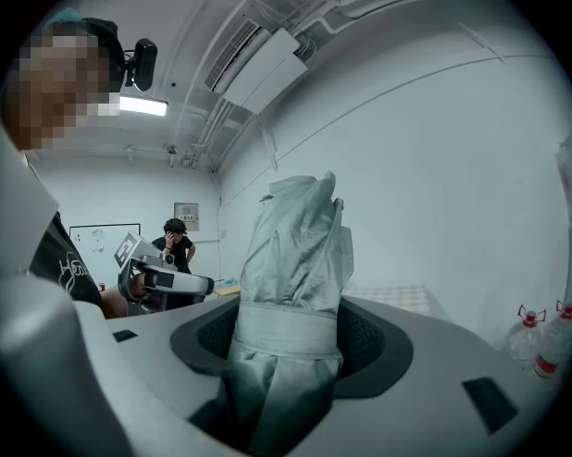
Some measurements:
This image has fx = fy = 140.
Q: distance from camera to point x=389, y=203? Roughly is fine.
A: About 83 cm.
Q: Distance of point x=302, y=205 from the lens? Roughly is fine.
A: 10 cm or so.
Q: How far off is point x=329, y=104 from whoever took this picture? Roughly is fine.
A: Depth: 109 cm.
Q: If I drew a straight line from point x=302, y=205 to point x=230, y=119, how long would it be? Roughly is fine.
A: roughly 276 cm
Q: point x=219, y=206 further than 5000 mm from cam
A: no
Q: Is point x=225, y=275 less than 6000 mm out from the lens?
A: yes
